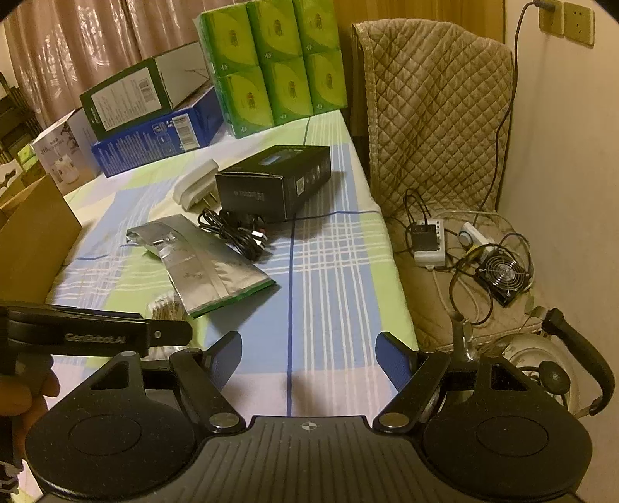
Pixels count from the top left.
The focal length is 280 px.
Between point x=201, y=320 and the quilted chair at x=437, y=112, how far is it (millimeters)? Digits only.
657
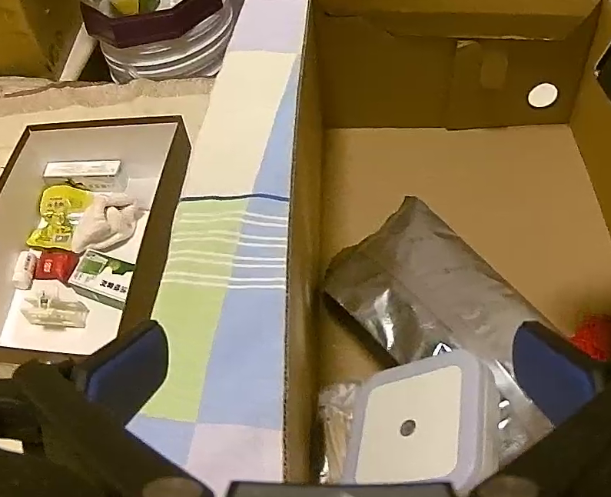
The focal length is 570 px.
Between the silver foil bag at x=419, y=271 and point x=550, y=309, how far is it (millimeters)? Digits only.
103
